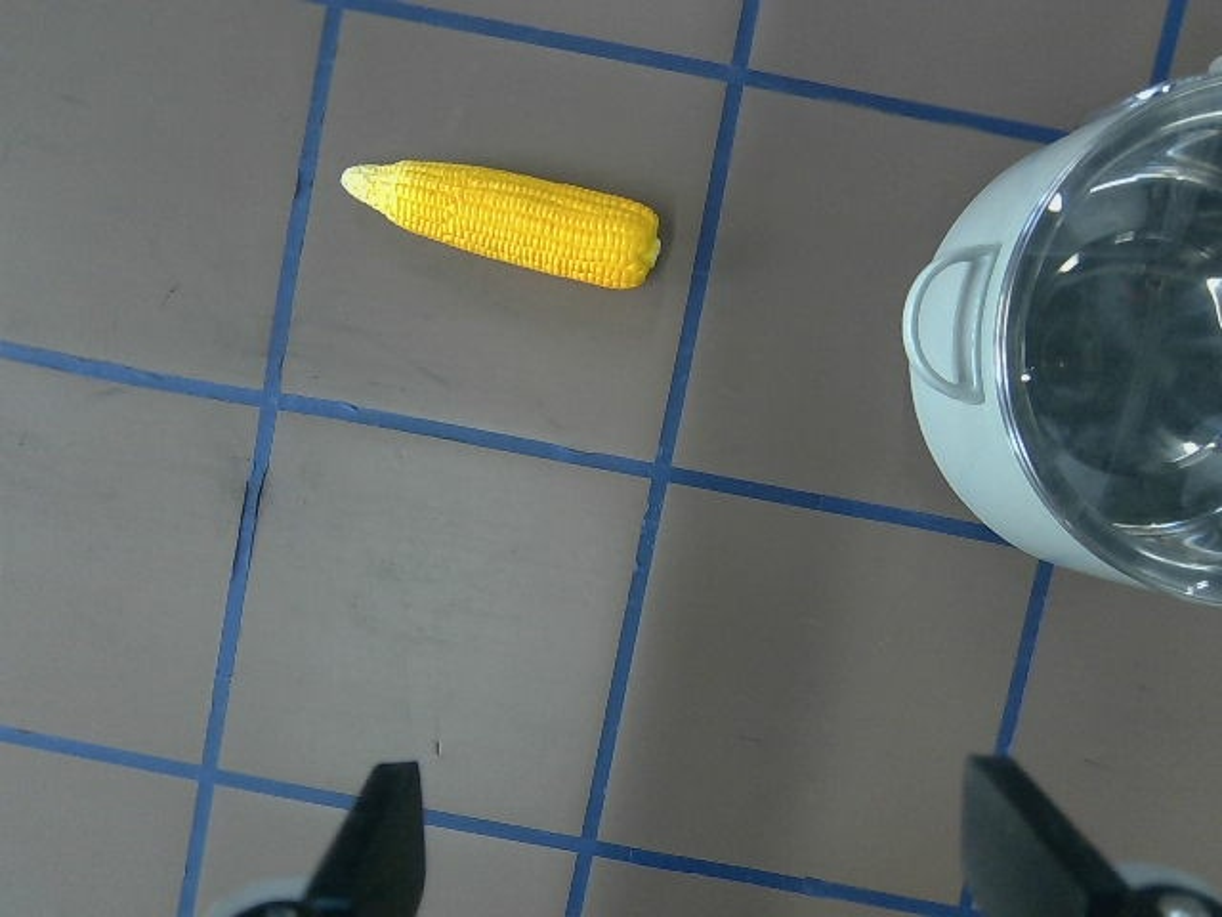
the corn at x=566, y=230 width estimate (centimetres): 4.8
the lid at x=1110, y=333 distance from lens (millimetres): 489
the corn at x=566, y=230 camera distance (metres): 0.481
